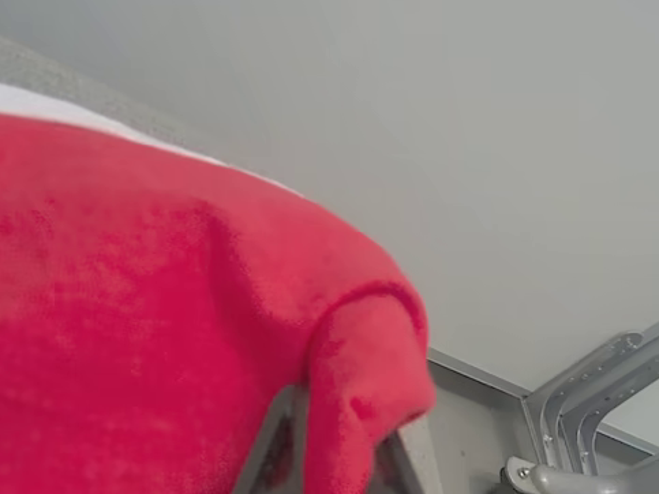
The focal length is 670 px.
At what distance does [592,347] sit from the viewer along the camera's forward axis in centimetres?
81.1

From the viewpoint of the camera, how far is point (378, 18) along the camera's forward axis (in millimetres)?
549

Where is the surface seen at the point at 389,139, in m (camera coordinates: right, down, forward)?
(0.053, -0.094, 0.621)

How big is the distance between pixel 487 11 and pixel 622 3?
0.337ft

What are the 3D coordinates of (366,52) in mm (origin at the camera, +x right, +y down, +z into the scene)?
(29, -154, 567)

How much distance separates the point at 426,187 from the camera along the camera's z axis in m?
0.657

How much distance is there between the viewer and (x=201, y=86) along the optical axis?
58.2 cm

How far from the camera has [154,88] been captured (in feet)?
1.911

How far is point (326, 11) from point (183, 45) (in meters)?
0.116

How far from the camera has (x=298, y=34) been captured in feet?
1.823

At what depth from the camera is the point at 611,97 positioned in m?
0.598

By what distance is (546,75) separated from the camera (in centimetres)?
58.4

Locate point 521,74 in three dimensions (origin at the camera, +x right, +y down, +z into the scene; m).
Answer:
(0.158, -0.140, 0.584)

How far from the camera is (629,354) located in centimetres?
80.2

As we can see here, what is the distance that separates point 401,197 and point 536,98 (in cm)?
14.7

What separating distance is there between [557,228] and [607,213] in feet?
0.160
